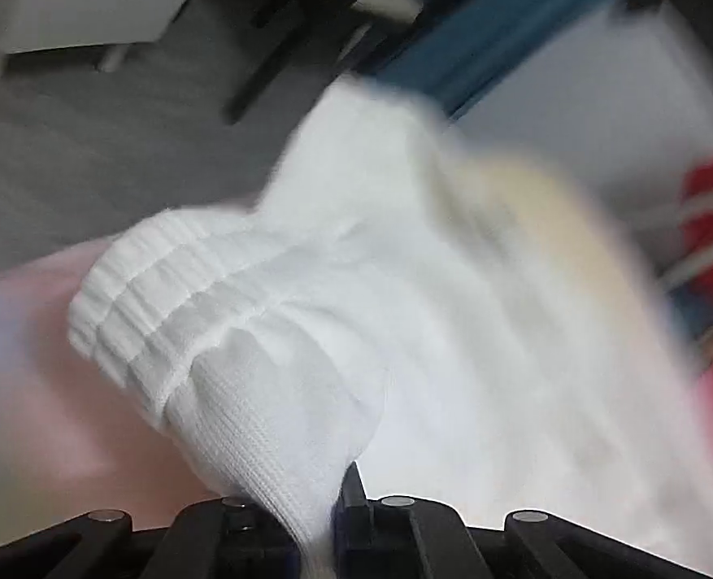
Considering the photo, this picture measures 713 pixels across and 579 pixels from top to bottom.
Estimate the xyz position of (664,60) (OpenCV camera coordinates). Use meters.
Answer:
(0.941, -0.704, 1.575)

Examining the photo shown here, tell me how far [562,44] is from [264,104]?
0.963m

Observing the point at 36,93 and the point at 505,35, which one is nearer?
the point at 36,93

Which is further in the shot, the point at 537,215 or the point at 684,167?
the point at 684,167

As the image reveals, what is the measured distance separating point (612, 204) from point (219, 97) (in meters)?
1.208

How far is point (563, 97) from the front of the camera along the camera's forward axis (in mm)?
1784

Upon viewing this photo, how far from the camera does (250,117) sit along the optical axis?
147.8cm

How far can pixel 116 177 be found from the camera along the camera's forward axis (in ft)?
3.692

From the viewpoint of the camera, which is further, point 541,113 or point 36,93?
point 541,113

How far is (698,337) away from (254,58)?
4.701 feet

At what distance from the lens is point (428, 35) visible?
72.58 inches

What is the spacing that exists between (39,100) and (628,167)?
5.300 feet

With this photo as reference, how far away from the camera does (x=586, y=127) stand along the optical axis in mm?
1767

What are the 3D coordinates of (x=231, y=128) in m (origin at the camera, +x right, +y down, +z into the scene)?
(-0.299, -0.395, 1.413)

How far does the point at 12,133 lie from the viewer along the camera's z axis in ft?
3.285

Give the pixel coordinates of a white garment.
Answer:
(416, 330)

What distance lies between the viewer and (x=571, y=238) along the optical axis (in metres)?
0.601

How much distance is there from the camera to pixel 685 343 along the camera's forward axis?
4.662 ft

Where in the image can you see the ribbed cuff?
(166, 306)
